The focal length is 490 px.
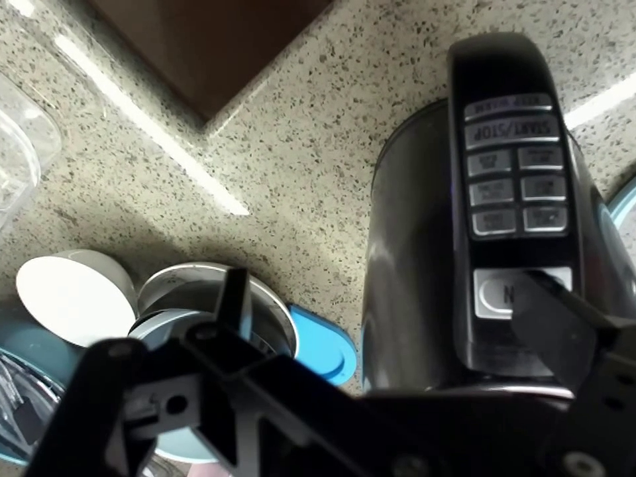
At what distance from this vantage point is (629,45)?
1.049ft

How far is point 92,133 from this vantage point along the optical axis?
1.404ft

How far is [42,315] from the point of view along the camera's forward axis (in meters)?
0.498

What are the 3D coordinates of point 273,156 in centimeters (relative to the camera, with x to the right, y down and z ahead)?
(-3.8, -7.0, 40.9)

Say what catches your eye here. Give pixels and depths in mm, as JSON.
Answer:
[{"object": "large silver button", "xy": [489, 292], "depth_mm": 169}, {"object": "kettle", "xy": [407, 258], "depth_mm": 257}]

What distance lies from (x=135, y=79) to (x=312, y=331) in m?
0.295

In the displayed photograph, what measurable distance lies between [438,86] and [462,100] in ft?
0.595

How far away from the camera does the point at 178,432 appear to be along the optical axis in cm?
47.9

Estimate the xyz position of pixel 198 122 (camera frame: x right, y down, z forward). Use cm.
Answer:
(-10.3, -9.9, 41.3)

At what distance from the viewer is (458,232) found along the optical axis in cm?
17.6

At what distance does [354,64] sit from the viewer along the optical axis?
35.4cm

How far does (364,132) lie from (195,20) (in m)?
0.167

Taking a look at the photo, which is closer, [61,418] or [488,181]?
[61,418]

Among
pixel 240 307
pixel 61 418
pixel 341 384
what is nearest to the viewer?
pixel 61 418

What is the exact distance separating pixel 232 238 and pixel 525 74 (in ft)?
1.099

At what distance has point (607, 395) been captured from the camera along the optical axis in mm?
91

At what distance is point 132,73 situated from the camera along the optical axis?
0.391 m

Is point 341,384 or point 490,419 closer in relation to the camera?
point 490,419
